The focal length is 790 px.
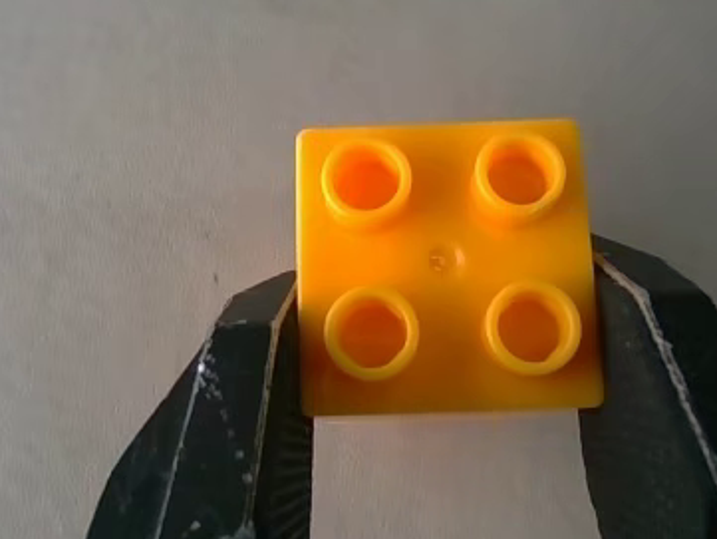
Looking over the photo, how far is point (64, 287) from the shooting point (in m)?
0.129

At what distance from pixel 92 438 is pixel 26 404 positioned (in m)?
0.012

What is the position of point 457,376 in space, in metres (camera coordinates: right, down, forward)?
(0.011, 0.011, 0.084)

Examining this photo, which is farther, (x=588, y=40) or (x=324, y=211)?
(x=588, y=40)

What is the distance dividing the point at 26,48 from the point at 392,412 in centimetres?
10.1

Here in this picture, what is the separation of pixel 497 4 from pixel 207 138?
0.058 meters

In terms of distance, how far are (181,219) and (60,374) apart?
1.24 inches

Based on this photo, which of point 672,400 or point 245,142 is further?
point 245,142

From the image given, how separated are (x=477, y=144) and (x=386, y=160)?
0.42 inches

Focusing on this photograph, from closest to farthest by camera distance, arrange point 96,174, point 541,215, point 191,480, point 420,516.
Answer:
point 191,480, point 541,215, point 420,516, point 96,174

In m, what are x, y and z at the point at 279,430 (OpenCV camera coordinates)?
(-0.007, 0.015, 0.072)

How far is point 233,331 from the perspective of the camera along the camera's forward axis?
0.079 meters

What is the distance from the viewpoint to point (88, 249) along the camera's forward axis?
0.428ft

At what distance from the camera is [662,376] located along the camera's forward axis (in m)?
0.068

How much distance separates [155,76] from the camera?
0.454ft

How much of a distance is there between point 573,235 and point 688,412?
0.090 feet

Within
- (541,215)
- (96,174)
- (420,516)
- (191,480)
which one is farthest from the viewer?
(96,174)

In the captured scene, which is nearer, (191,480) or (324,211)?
(191,480)

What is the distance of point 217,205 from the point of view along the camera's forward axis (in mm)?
132

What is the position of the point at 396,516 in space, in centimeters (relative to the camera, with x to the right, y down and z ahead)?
(0.5, 3.4, 10.9)

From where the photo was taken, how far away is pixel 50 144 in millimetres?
135

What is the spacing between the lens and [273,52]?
0.139 metres

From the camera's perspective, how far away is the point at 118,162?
5.29 inches
